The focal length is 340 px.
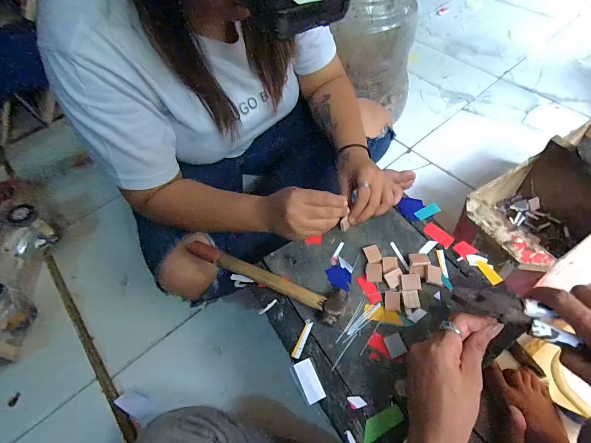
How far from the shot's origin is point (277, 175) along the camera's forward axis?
75.7cm

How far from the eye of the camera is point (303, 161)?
72.5cm

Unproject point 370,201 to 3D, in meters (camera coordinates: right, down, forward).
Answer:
(0.107, -0.028, 0.470)

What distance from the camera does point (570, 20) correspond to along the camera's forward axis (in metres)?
1.037

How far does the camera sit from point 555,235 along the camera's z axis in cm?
56.7

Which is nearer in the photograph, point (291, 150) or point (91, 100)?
point (91, 100)

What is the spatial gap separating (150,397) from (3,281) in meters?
0.331

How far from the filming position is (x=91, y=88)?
436 millimetres

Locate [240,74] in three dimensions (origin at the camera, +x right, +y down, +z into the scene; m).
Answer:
(-0.082, -0.227, 0.541)

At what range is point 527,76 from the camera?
0.901 metres

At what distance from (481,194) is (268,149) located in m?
0.428

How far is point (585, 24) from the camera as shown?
101.2 cm

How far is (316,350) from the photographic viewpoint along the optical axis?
1.330 ft

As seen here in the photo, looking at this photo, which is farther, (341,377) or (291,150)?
(291,150)

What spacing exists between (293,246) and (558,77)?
3.096 ft

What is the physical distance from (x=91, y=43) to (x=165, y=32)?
0.280ft

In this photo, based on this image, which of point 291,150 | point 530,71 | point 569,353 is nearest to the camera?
point 569,353

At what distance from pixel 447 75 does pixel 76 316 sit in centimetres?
109.0

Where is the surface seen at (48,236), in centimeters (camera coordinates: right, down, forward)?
(-50.0, 3.1, 76.6)

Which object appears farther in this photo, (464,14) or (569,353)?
(464,14)

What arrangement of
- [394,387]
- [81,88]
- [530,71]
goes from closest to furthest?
1. [394,387]
2. [81,88]
3. [530,71]

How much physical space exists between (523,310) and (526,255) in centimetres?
19.1

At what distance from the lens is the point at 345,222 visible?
0.482m
